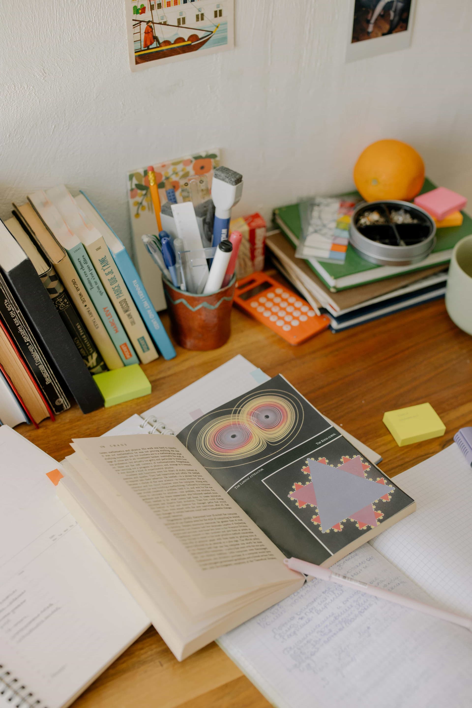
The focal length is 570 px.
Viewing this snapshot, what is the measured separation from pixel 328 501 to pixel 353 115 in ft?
2.29

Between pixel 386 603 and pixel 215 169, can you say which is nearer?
pixel 386 603

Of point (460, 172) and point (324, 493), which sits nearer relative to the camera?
point (324, 493)

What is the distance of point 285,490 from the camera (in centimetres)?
70

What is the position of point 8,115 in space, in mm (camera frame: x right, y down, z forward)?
(-295, -309, 739)

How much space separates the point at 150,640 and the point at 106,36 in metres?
0.73

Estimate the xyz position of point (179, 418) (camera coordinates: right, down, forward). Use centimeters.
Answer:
(-8, 9, 81)

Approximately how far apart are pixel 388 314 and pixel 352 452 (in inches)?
14.2

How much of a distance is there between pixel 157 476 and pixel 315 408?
269mm

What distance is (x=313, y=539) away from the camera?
652 mm

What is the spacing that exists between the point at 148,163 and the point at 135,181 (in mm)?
35

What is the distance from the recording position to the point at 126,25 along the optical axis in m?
0.74

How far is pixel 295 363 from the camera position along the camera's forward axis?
3.03ft

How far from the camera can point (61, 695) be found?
1.80 feet

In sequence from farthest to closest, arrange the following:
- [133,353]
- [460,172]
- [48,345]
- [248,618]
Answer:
[460,172] → [133,353] → [48,345] → [248,618]

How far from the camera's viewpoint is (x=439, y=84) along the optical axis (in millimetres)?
1063

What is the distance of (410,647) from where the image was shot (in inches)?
22.8

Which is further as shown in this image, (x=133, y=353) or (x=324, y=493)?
(x=133, y=353)

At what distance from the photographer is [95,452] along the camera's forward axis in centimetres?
66

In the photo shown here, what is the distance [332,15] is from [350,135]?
8.3 inches

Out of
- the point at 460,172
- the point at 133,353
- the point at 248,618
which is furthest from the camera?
the point at 460,172

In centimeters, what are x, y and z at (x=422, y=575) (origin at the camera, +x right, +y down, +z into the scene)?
(21, 25, 65)

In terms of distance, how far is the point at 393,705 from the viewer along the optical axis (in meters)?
0.55
